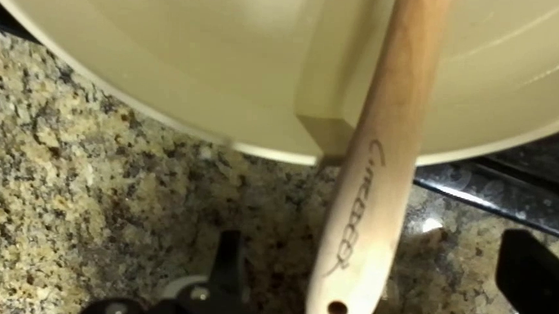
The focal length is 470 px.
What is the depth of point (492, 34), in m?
0.167
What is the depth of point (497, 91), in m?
0.162
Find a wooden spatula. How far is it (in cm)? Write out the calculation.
Position in the image: (367, 209)
Endpoints: (348, 147), (414, 165)
Size in the image = √((414 - 348)² + (165 - 147)²) = 68 px
Real size ≈ 1.9 cm
Depth = focal length · real size / size in the image = 470 · 1.9 / 68 = 13.1 cm
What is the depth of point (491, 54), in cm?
16.7
